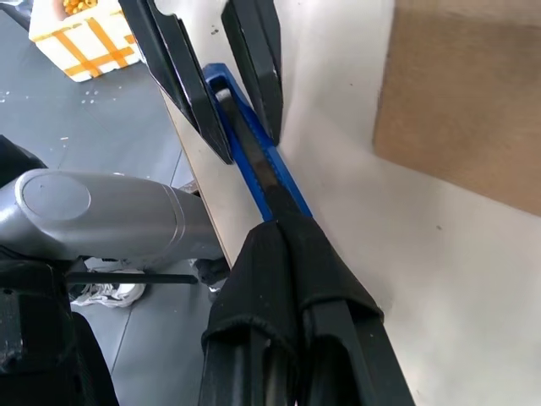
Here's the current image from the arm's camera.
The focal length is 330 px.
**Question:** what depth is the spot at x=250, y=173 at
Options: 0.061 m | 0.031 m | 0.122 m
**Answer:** 0.122 m

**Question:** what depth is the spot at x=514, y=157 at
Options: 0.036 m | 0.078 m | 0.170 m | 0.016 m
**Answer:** 0.078 m

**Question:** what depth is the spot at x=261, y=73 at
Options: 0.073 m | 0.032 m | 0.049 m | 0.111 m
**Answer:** 0.111 m

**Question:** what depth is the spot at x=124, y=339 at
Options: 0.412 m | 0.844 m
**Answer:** 0.844 m

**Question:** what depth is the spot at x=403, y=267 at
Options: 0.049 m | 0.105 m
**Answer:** 0.105 m

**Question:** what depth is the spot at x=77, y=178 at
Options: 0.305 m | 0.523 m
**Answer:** 0.305 m

